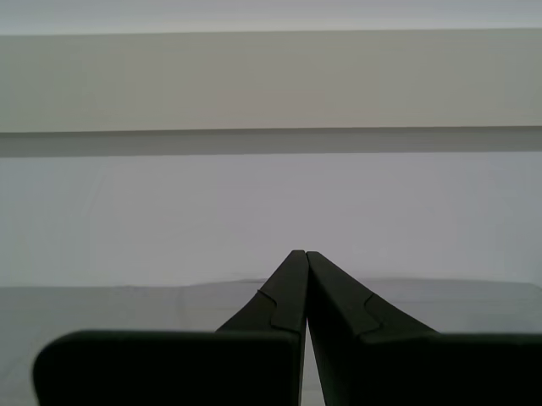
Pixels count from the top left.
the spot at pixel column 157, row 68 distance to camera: 0.441 m.
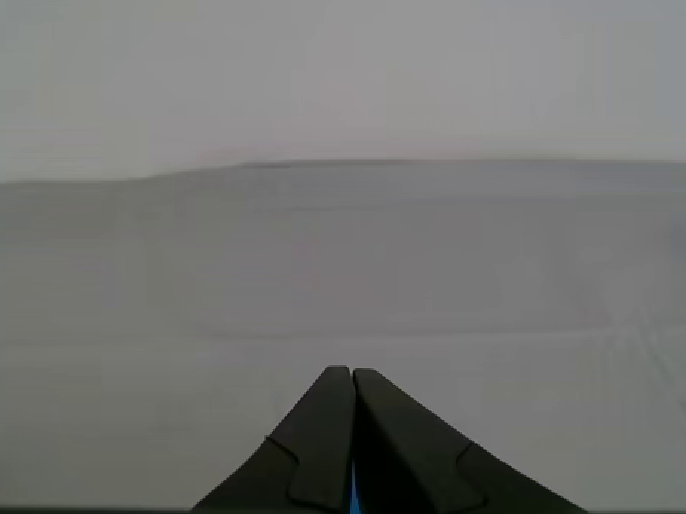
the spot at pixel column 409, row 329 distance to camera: 0.419 m.
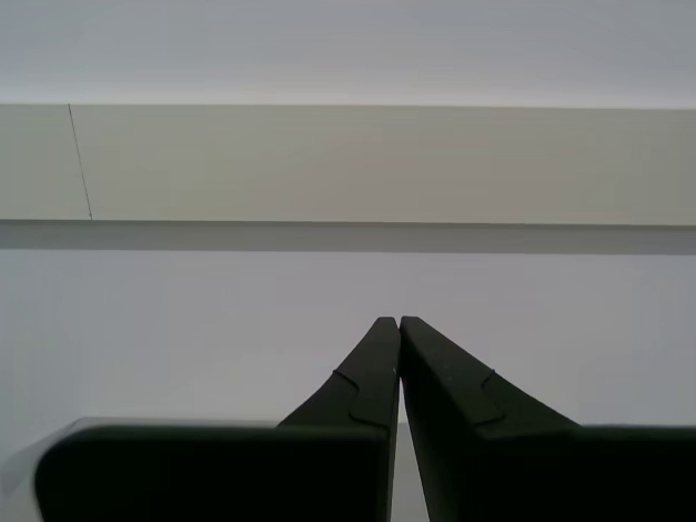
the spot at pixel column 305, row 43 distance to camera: 0.430 m.
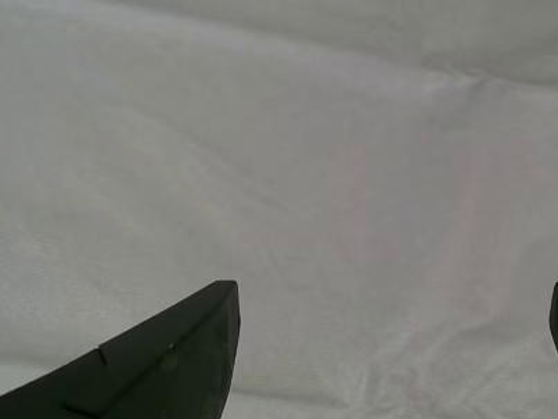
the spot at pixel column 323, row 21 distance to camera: 0.276 m.
